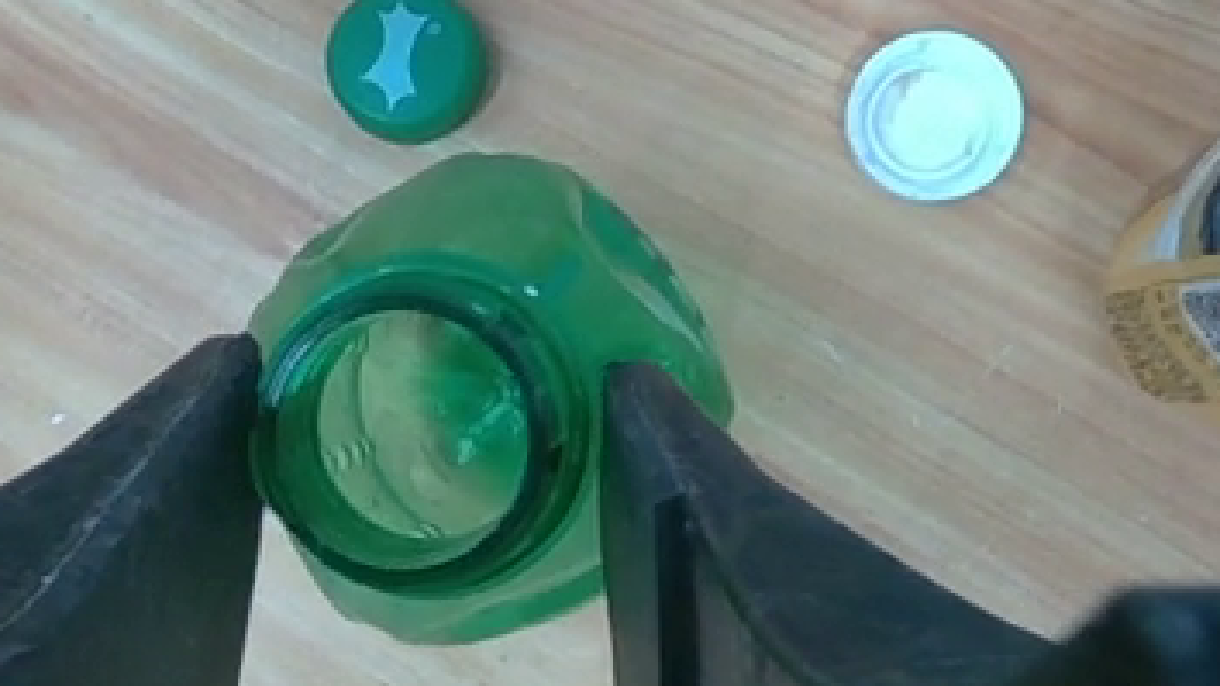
Prompt: What's the grasp width for the white cap @ 932,105?
(1) 5 centimetres (2) 3 centimetres
Response: (2) 3 centimetres

Prompt: Estimate the camera's range to the white cap @ 932,105.
(1) 27 centimetres (2) 13 centimetres (3) 54 centimetres
Response: (1) 27 centimetres

Prompt: From the camera, how far is the green bottle @ 463,301?
(1) 31 centimetres (2) 15 centimetres (3) 3 centimetres (4) 7 centimetres
Response: (2) 15 centimetres

Prompt: If you measured straight from the green bottle @ 463,301 to the white cap @ 932,105 with a ruler, what would you get?
(1) 7 centimetres (2) 30 centimetres (3) 15 centimetres
Response: (3) 15 centimetres

